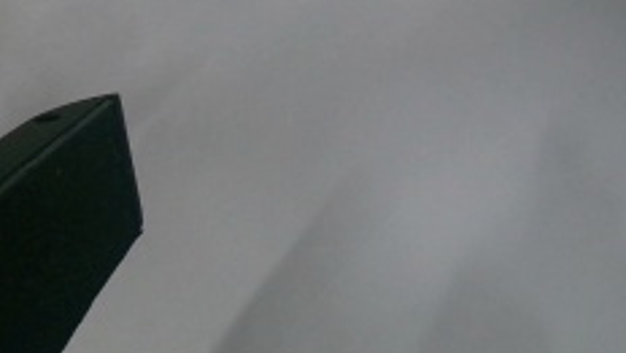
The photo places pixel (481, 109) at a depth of 150 millimetres.
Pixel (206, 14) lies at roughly 179 millimetres from the camera.
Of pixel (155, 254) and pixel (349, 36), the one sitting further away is pixel (349, 36).
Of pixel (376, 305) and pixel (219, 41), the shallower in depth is pixel (376, 305).
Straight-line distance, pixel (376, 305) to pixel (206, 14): 103 millimetres.
